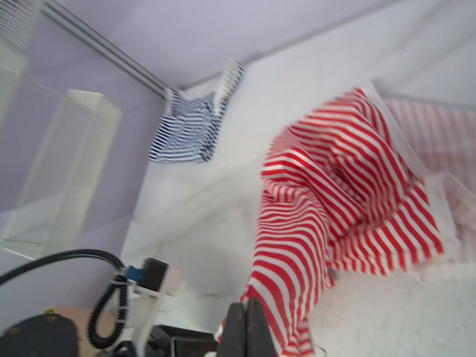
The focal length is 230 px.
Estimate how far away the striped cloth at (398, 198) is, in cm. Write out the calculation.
True span ≈ 22.0 cm
Edge pixels: (366, 85), (422, 279)
Apparent span = sqrt((422 - 366)^2 + (279 - 85)^2) = 202 px
Distance = focal length * true span / apparent span = 230 * 22.0 / 202 = 25.0 cm
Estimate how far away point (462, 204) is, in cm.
20.5
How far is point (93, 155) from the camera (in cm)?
48.2
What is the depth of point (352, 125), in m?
0.273
